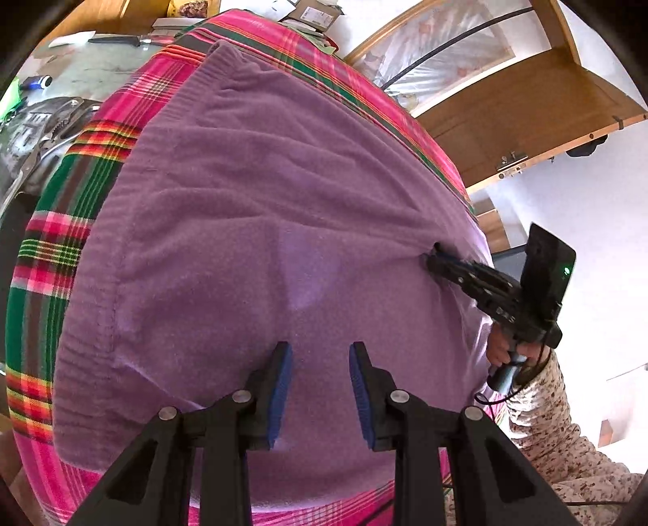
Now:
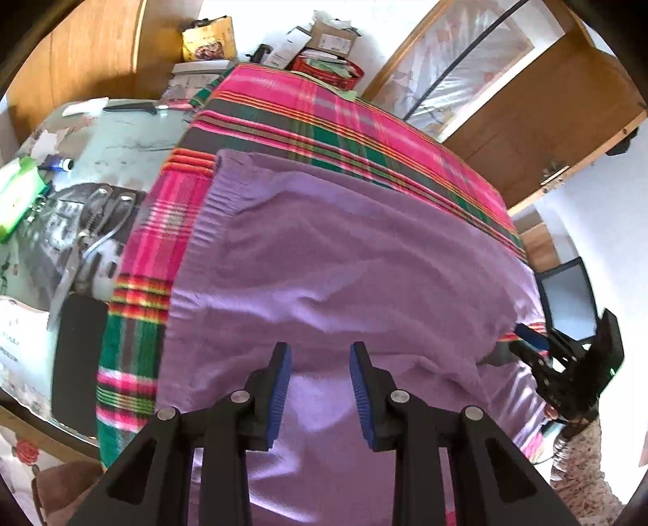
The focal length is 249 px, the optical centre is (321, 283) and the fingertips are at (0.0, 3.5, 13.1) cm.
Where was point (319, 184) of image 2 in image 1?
[301, 88]
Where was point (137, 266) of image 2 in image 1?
[110, 114]
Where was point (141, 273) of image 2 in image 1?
[112, 119]
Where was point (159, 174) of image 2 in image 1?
[149, 59]
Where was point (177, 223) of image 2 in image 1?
[160, 89]
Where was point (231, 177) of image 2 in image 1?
[222, 61]
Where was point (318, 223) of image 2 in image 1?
[296, 114]
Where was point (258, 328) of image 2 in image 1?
[231, 170]
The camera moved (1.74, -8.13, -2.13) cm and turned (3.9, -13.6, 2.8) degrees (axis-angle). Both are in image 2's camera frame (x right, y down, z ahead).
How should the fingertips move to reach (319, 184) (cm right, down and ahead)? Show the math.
Match in image 1: (301, 88)
Lens distortion: too large to triangulate
Depth ~ 21.6 cm
Right of the camera ~ -0.2 cm
Down from the camera ~ -9.2 cm
From the fingertips = (right, down, depth) - fingertips = (-0.2, -9.2, 21.6) - (0.0, 3.5, 13.1) = (-0.2, -12.7, 8.5) cm
Between the fingers? no
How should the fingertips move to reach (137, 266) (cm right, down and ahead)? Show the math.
Match in image 1: (110, 114)
Lens distortion: too large to triangulate
Depth ~ 14.2 cm
Right of the camera ~ -13.2 cm
Down from the camera ~ -1.3 cm
From the fingertips = (right, down, depth) - fingertips = (-13.2, -1.3, 14.2) - (0.0, 3.5, 13.1) = (-13.2, -4.8, 1.1) cm
Between the fingers? no
